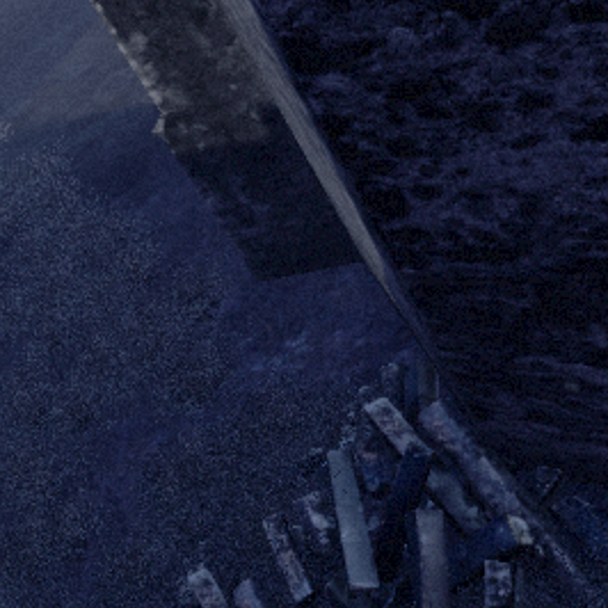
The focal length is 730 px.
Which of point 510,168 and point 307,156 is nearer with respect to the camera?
point 510,168

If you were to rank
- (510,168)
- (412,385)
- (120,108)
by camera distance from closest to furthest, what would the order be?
1. (510,168)
2. (412,385)
3. (120,108)

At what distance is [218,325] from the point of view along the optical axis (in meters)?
8.26

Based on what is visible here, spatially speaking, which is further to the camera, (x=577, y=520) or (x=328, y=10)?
(x=577, y=520)

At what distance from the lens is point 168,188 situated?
37.2ft

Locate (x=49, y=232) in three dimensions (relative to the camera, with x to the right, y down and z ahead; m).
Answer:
(-4.15, -1.15, 11.51)

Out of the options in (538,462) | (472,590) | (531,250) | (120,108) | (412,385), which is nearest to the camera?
(531,250)

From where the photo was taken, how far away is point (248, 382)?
6.97 meters

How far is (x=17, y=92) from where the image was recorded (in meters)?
18.8

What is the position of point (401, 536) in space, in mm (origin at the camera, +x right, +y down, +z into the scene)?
(674, 1697, 5325)

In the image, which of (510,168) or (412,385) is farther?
(412,385)

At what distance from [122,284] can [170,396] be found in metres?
2.80

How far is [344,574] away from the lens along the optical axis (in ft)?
17.5

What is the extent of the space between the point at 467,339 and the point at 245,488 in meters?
2.58

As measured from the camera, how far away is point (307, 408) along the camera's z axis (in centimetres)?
658

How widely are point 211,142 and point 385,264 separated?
2.92m

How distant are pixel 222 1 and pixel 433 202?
2840 millimetres

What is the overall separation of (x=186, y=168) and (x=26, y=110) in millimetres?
11717

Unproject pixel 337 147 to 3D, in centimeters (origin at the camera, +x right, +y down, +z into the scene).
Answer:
(13, -76, 386)

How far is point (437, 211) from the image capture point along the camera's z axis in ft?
12.8

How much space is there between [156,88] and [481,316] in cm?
405

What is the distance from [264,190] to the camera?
25.1 ft

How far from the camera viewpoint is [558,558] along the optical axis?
4.91m
